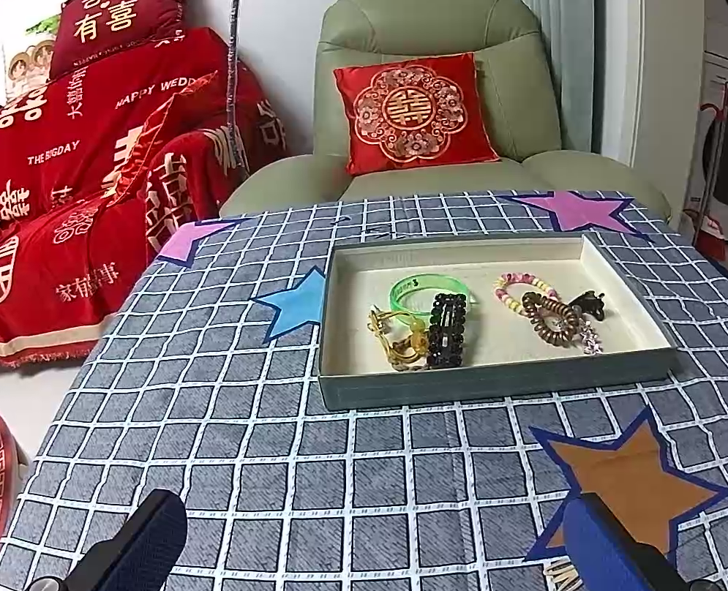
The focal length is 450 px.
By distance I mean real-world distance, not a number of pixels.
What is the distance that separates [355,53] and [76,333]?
124.9 centimetres

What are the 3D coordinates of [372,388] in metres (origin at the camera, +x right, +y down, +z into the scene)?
(0.006, 0.067, 0.318)

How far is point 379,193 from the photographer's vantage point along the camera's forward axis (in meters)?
1.054

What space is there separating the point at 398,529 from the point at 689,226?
1736mm

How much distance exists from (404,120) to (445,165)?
17.1 cm

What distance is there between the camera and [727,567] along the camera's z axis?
0.568 ft

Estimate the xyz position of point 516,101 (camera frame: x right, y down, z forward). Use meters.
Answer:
(0.461, -0.615, 1.253)

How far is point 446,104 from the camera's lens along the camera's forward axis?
1.171 metres

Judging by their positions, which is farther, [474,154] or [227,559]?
[474,154]

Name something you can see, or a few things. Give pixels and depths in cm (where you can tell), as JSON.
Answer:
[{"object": "black beaded clip", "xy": [446, 328], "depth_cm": 36.8}, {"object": "grey-green tray", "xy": [484, 376], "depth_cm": 31.2}, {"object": "cream hair clip", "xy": [563, 576], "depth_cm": 20.0}, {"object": "green bangle", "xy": [426, 290]}, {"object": "red-covered sofa", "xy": [60, 186], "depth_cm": 151.9}, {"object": "brown coil tie", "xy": [551, 317]}]

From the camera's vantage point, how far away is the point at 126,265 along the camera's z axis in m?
1.134

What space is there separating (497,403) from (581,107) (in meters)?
1.361

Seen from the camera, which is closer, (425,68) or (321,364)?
(321,364)

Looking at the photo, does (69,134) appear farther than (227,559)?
Yes

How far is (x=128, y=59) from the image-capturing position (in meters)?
1.426

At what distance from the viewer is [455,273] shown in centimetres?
47.9

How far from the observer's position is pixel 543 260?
49.0cm

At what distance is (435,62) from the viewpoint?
3.951ft
